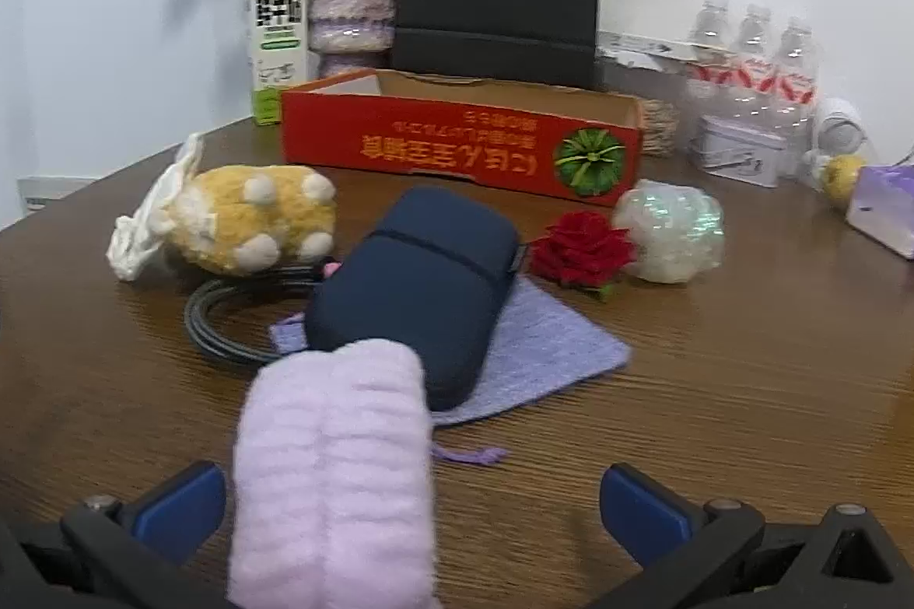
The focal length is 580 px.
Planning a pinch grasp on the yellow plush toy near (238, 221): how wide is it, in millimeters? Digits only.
52
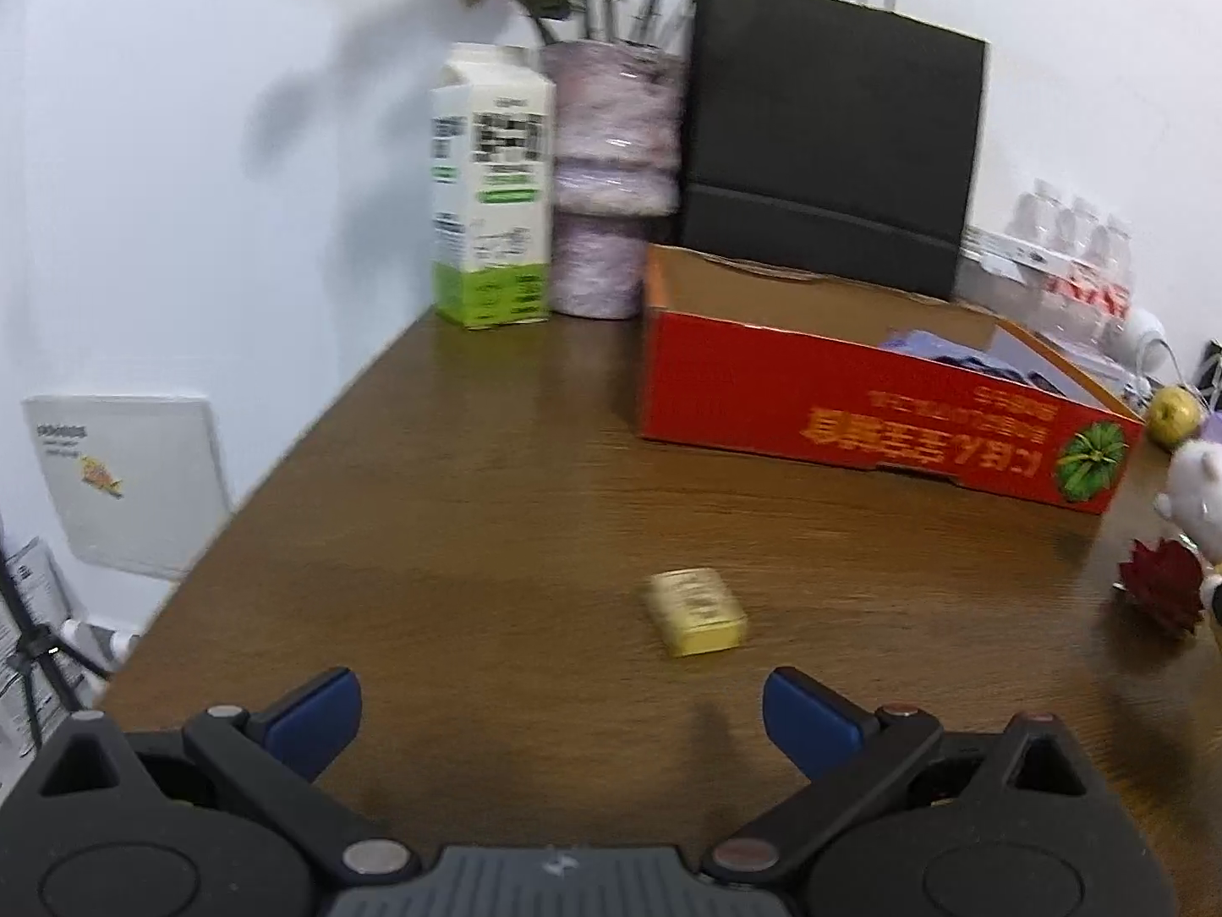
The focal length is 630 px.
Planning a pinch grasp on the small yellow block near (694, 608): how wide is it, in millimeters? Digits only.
28
